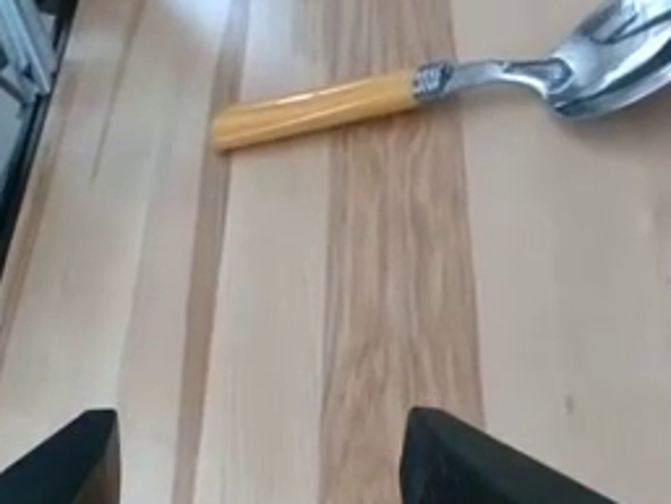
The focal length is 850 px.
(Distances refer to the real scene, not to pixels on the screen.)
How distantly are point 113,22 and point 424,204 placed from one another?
0.272 metres

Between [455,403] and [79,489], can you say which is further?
[455,403]

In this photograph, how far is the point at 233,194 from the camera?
304 millimetres

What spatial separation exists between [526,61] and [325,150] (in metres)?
0.068

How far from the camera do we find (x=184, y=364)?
10.66 inches

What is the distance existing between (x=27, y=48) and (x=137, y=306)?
22.1 centimetres

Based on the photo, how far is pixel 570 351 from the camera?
0.200 meters

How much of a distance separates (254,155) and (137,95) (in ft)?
0.359

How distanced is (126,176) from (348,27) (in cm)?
11.1

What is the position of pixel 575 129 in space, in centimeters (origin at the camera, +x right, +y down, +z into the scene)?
(6.0, -3.1, 23.2)

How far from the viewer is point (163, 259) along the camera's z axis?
307 millimetres

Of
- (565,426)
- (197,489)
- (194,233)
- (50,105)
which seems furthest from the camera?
(50,105)

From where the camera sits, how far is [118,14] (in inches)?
17.78

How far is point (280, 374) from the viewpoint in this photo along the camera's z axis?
9.61 inches

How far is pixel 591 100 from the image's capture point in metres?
0.218

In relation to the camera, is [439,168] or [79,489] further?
[439,168]

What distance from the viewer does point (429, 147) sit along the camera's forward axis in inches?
10.21

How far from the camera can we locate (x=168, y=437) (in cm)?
25.7

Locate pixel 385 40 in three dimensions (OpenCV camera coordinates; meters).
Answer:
(0.015, -0.071, 0.298)

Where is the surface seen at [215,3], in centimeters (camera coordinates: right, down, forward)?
(-5.6, -11.3, 39.0)

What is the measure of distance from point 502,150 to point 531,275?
0.139 feet

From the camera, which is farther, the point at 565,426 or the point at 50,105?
the point at 50,105

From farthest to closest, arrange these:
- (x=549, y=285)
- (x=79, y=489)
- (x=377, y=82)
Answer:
(x=377, y=82) > (x=549, y=285) > (x=79, y=489)
